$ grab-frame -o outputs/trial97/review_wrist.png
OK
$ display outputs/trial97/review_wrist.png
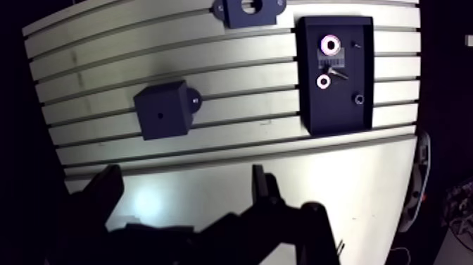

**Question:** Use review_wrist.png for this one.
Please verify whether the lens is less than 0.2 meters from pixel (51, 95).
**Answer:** No

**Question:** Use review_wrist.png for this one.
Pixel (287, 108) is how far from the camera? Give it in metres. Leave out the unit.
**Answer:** 0.477

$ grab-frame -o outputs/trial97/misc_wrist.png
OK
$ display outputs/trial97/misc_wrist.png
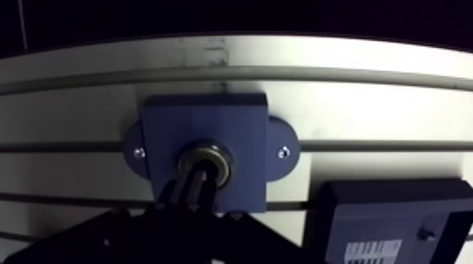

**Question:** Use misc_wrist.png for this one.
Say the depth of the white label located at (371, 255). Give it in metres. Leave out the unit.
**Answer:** 0.253

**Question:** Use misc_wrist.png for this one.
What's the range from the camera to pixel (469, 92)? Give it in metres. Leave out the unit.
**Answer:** 0.201

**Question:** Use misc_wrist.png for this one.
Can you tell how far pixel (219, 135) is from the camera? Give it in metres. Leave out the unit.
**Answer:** 0.195

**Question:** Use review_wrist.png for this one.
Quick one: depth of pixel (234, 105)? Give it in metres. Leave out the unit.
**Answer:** 0.475

